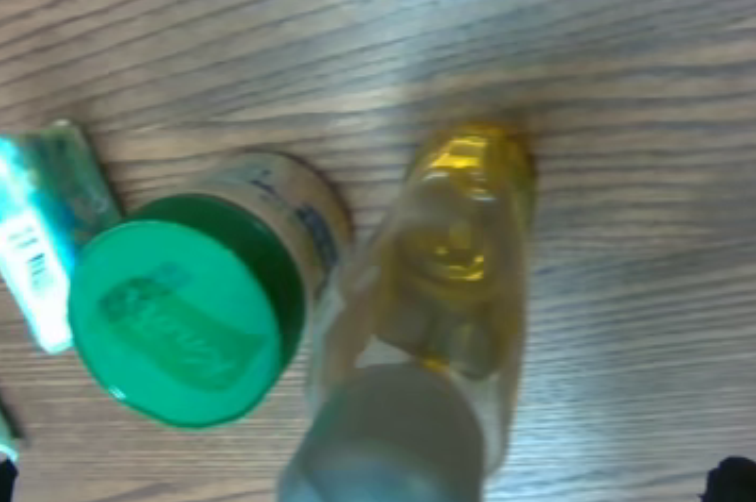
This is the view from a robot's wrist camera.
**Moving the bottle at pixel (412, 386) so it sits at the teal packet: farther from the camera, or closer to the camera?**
farther

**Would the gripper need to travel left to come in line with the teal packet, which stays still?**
yes

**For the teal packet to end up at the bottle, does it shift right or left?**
right

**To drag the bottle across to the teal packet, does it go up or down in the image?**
up

